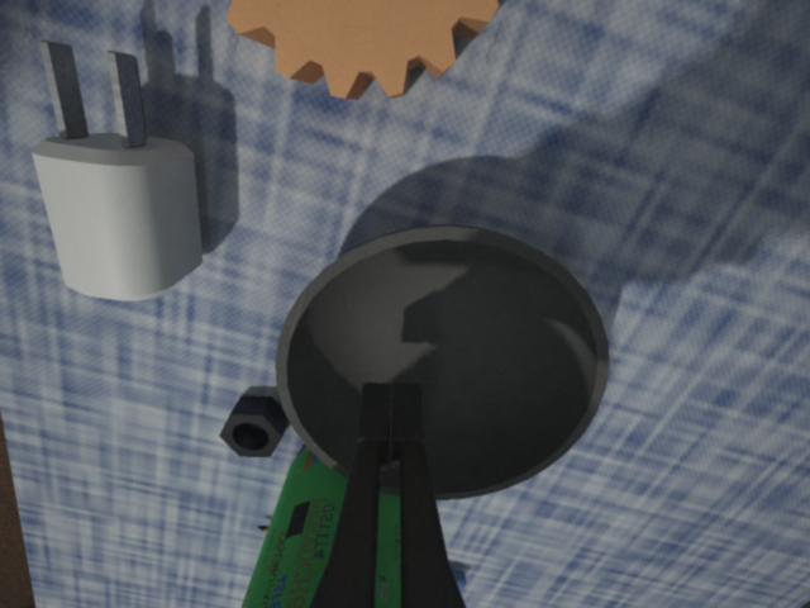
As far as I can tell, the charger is 8 centimeters from the camera.
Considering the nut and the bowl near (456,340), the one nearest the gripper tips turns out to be the bowl.
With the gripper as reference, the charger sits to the left.
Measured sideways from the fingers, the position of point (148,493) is 10 centimeters left.
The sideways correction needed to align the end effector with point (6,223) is 11 centimeters left.
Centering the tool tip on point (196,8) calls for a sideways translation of 4 centimeters left.
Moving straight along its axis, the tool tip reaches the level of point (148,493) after 2 centimeters.
